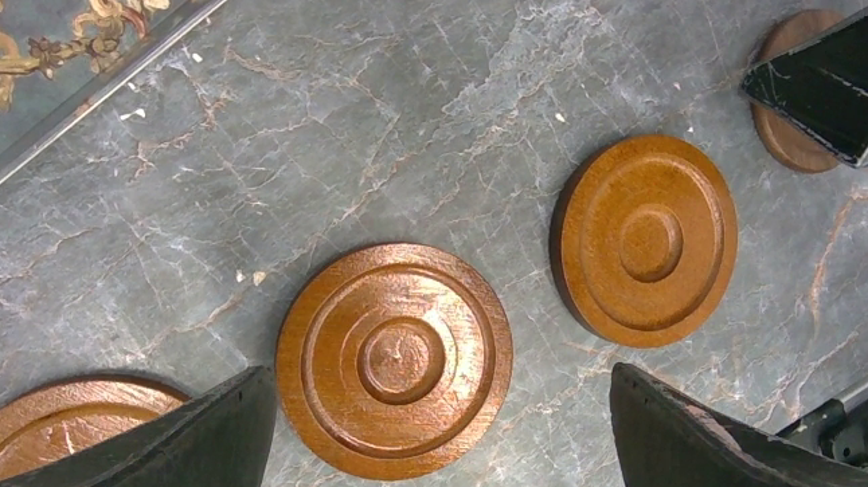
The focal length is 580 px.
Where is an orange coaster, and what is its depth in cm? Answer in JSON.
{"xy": [67, 416], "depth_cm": 22.4}
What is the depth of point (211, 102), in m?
0.235
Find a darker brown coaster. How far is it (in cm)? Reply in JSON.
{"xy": [397, 344], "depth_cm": 26.5}
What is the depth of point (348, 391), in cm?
25.8
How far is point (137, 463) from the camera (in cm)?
8.5
